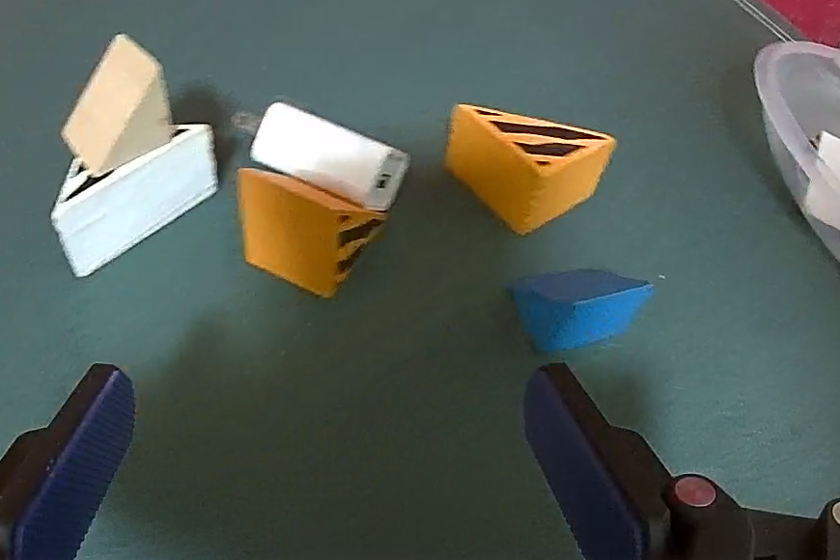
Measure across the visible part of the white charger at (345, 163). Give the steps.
Actual span ≈ 5.0 cm
Opposite edges: (257, 128), (400, 185)
Span in pixels = √((400 − 257)² + (185 − 128)²) = 154 px
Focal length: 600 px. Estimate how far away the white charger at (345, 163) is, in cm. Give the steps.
Depth = focal length × actual span ÷ span in pixels = 600 × 5.0 ÷ 154 = 19.5 cm
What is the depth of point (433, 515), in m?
0.132
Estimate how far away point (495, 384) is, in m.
0.159
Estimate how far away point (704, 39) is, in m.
0.329
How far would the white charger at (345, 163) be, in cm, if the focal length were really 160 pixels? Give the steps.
Depth = focal length × actual span ÷ span in pixels = 160 × 5.0 ÷ 154 = 5.2 cm
